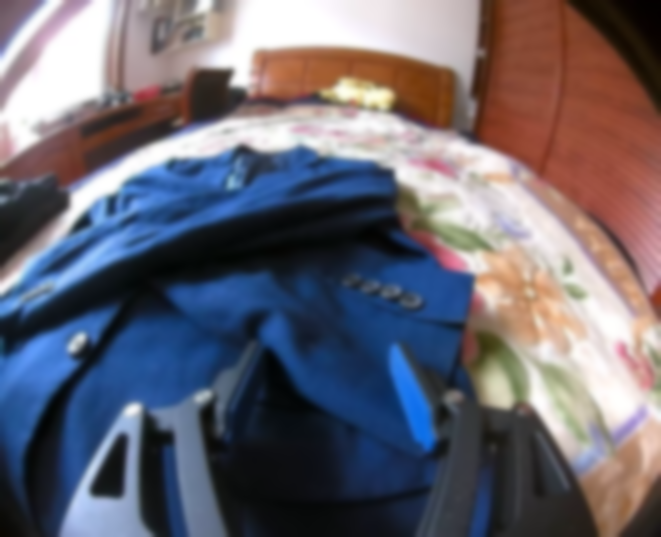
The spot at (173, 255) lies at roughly 14.4 cm from the camera.
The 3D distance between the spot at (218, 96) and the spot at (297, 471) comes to 164.3 cm.
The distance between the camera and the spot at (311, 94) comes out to 117.4 cm.
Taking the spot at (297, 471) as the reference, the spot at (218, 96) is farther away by 100.2 cm.
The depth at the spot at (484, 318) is 16.8 cm.
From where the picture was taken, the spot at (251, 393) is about 8.5 cm away.
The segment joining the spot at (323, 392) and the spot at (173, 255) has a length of 12.5 cm.
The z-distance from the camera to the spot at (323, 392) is 10.1 cm.
